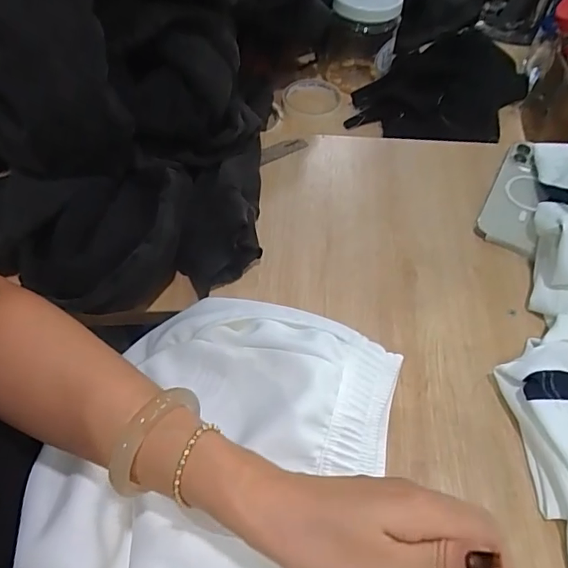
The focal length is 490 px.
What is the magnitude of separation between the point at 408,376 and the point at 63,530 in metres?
0.280

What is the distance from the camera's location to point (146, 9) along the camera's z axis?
0.443 m

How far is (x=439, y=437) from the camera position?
39.3cm

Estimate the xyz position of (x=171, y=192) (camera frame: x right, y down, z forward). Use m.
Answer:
(-0.113, -0.092, 0.485)

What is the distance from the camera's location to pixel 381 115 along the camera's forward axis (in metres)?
0.683

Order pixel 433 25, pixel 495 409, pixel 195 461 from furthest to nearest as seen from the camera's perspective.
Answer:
pixel 433 25 > pixel 495 409 > pixel 195 461

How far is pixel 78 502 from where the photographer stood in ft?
1.073

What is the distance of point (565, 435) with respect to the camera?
367 mm

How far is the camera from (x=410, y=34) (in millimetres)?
810

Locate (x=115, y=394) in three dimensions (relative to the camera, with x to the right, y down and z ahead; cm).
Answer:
(-10.0, 6.6, 28.7)

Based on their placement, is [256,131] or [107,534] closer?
[107,534]

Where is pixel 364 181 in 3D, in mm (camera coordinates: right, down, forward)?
(91, -116, 555)

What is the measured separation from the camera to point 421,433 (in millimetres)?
393

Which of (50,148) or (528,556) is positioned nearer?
(528,556)

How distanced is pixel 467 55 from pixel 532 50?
0.152 metres

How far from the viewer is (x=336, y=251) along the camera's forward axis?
0.494 m

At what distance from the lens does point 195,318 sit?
0.431 m

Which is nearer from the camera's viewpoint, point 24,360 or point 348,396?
point 24,360

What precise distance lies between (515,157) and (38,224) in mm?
523

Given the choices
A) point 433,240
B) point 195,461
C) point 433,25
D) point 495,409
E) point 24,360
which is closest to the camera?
point 195,461

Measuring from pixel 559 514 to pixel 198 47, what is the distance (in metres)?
0.514

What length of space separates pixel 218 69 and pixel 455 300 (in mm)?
343

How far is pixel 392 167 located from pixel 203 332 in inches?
12.02
